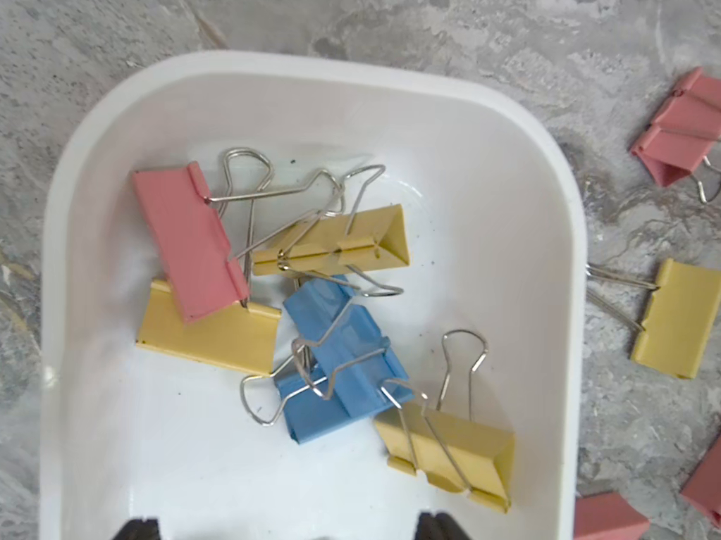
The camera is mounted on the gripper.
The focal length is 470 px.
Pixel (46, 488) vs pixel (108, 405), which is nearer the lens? Pixel (46, 488).
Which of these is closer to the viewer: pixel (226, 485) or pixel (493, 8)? Pixel (226, 485).
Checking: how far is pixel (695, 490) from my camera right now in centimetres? Around 27.8 centimeters.
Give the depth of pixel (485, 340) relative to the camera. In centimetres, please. Around 20.1 centimeters.
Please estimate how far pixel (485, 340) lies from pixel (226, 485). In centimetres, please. Around 11.8 centimeters.
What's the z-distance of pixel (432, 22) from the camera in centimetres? Around 21.3 centimeters.
